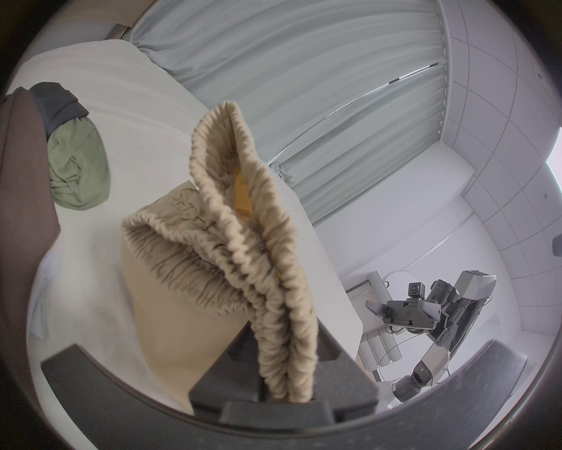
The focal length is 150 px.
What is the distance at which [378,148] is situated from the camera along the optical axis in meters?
1.46

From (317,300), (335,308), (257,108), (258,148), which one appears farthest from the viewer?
(258,148)

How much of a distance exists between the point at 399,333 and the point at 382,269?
3.383 ft

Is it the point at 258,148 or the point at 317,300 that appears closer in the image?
the point at 317,300

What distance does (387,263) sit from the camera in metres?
2.14

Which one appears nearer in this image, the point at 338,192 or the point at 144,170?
the point at 144,170

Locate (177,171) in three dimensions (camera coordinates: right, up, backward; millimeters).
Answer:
(-226, 117, -283)

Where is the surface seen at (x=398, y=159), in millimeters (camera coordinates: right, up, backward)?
(1648, 918, -1689)

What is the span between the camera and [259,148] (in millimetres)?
1168

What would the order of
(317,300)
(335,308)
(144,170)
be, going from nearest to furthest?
(144,170), (317,300), (335,308)

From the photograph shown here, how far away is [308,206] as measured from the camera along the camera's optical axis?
1.93 metres

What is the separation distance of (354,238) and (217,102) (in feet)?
7.20

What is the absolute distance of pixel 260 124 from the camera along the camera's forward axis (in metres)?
1.01

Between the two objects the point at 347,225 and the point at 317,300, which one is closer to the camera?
the point at 317,300

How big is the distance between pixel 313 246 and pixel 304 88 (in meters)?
1.11

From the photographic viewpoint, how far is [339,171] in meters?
1.62

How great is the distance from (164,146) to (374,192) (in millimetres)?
2398

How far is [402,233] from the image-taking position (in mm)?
1784

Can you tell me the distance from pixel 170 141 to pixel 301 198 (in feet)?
5.39

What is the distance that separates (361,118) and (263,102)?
2.901 feet

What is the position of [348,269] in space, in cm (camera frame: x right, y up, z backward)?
(103.5, -67.6, -216.4)

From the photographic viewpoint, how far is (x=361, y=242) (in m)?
2.02

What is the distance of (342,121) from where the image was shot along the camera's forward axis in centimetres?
111.4
